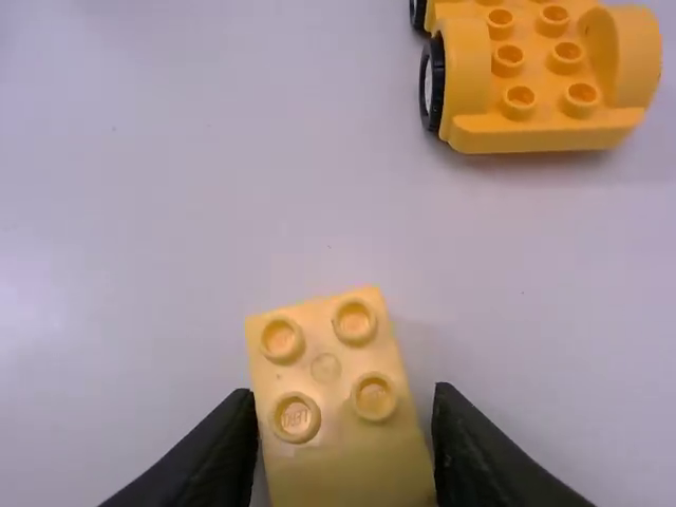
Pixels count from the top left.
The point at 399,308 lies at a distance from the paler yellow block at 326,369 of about 3 centimetres.
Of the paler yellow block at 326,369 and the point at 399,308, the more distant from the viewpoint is the point at 399,308.
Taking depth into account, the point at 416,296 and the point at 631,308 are 6 centimetres apart.
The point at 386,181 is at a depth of 13 centimetres.
